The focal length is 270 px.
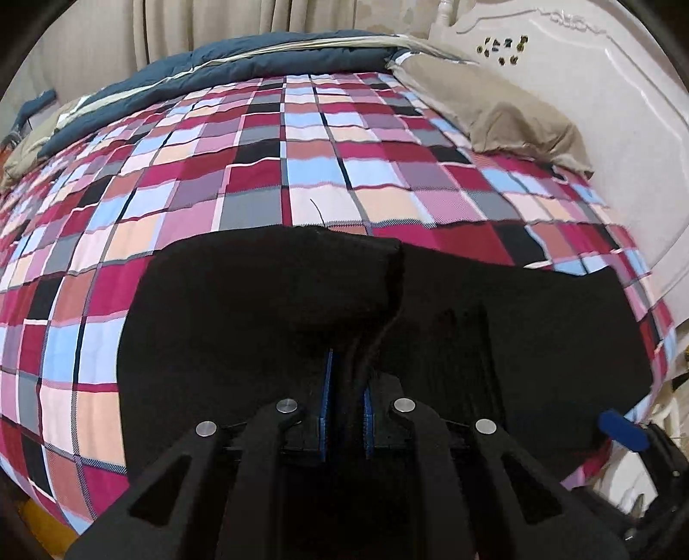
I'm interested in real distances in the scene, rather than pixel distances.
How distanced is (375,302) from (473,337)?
0.071 meters

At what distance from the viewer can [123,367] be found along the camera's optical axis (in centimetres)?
11.8

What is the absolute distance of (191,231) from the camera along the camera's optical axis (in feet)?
0.694

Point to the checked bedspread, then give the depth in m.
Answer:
(267,172), 0.265 m

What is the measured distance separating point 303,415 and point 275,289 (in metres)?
0.099

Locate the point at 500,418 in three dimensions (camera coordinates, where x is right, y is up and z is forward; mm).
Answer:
(99, -83, 133)

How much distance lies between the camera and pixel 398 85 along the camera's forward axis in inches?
21.31

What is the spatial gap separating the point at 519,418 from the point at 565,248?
0.237 m

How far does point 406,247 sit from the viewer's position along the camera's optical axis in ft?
0.647

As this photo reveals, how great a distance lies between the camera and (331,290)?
0.166 m

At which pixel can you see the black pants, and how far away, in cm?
(495, 328), 16.2 cm

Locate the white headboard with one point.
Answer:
[603,99]

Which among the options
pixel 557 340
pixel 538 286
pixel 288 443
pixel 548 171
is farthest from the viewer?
pixel 548 171

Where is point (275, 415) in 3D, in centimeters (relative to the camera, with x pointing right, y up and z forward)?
(-2.1, -3.9, 7.3)

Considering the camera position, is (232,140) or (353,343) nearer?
(353,343)

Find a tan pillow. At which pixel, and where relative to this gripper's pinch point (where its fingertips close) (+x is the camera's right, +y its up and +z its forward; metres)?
(508, 116), offset (0.288, 0.338, 0.194)

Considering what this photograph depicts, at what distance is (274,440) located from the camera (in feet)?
0.205

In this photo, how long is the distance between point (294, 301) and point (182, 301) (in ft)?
0.252

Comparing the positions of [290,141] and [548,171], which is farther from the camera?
[548,171]

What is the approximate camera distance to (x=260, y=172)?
266 mm

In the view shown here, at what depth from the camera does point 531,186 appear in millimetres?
318

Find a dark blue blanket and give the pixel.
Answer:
[241, 65]
